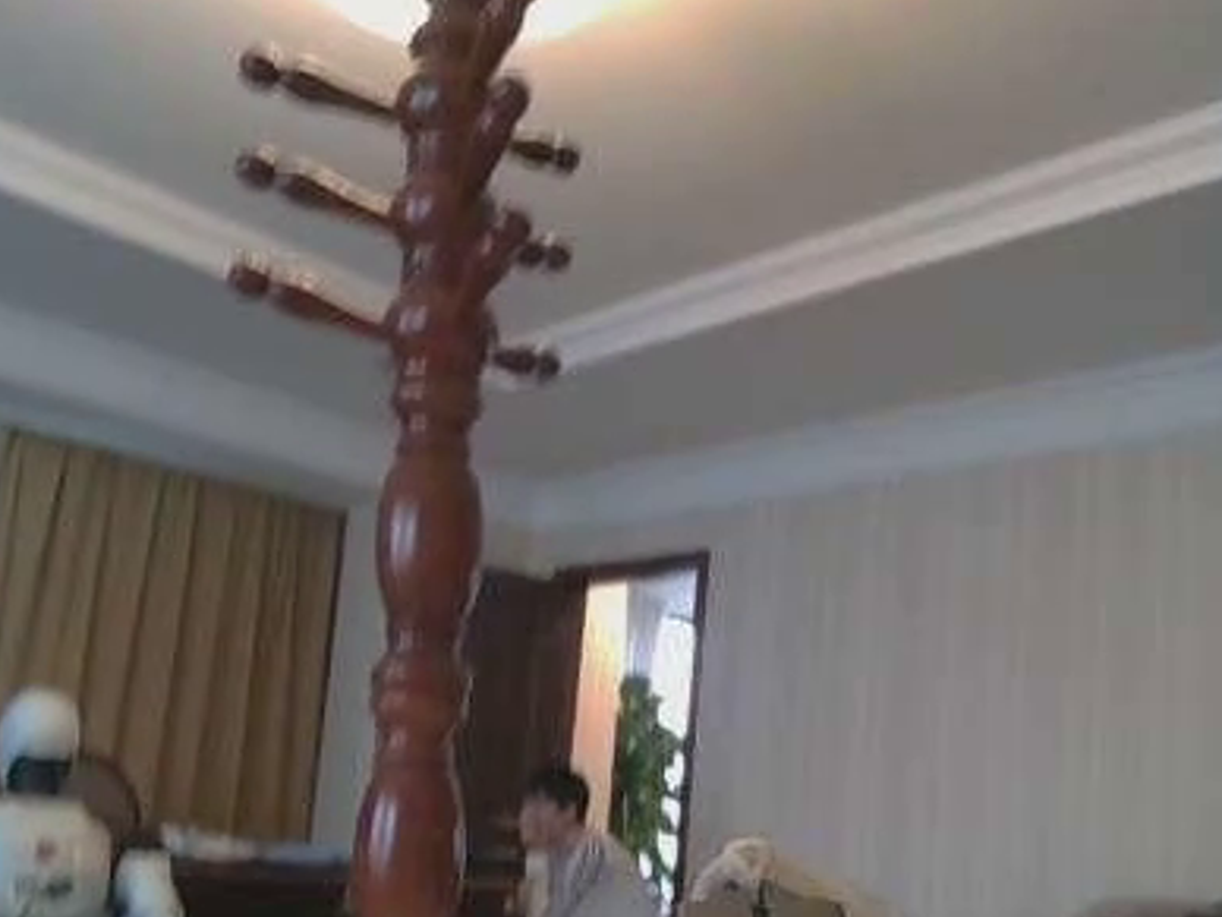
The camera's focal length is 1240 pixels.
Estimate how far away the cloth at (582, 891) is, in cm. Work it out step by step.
Actual span ≈ 41.0 cm
Endpoints: (524, 891), (653, 891)
Span in pixels = 653 − 524 = 129 px
Distance from the camera = focal length × actual span ÷ span in pixels = 1240 × 41.0 ÷ 129 = 394.1 cm
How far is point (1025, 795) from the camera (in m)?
3.885
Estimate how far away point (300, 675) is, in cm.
545.5
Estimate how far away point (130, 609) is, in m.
4.860
